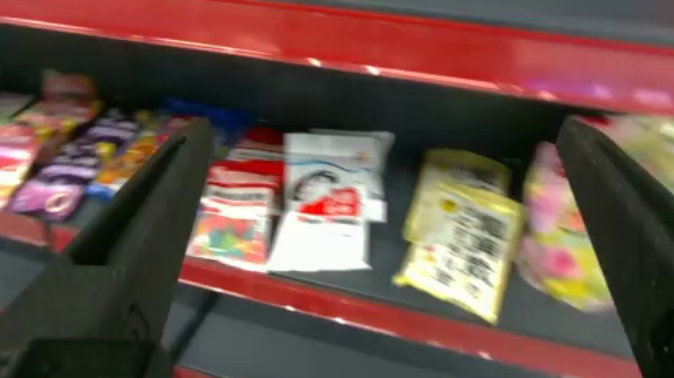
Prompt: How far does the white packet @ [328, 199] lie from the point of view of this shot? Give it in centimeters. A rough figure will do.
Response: 67 cm

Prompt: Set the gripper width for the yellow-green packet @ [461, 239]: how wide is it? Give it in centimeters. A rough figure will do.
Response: 12 cm

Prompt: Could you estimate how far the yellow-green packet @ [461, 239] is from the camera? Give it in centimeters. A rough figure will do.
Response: 64 cm

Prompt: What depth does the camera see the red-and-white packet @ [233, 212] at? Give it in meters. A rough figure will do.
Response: 0.67 m

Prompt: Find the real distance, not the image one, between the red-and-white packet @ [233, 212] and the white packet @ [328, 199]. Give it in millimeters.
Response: 142 mm

